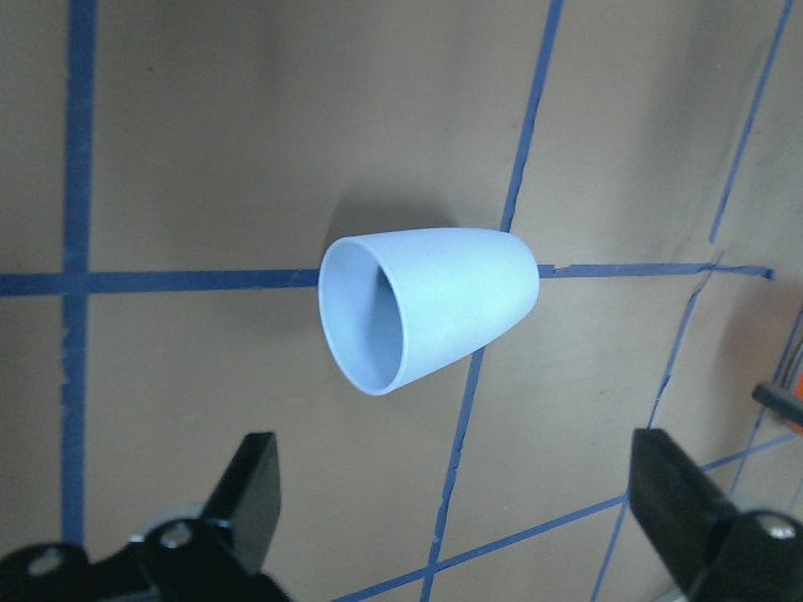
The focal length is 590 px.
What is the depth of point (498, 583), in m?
0.505
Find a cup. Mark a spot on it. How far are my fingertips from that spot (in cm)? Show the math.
Where the fingertips would meet: pixel (454, 441), depth ≈ 15.9 cm
Cup: pixel (410, 300), depth ≈ 27.6 cm
Forward = object depth − fingertip depth = 27.6 − 15.9 = 11.7 cm
Right of the fingertips ≈ -1.2 cm
Down from the fingertips ≈ -3.8 cm
Distance = √(forward² + right² + down²) = √(11.7² + (-1.2)² + (-3.8)²) = 12.4 cm
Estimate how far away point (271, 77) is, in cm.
28.5
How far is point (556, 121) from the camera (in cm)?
37.1
